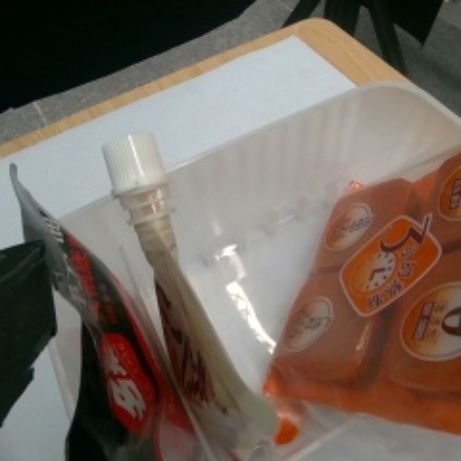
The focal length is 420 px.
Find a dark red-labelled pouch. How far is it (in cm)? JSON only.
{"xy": [104, 367], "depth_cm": 12.6}
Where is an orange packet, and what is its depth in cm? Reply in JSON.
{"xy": [431, 279], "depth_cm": 17.5}
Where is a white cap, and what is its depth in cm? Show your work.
Location: (133, 162)
Edges: (109, 168), (159, 155)
Apparent size = √((159 − 109)² + (168 − 155)²) = 52 px
True size ≈ 1.6 cm
Depth = focal length × true size / apparent size = 420 × 1.6 / 52 = 12.9 cm
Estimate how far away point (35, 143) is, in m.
0.383
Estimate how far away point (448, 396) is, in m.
0.147
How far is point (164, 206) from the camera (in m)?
0.126
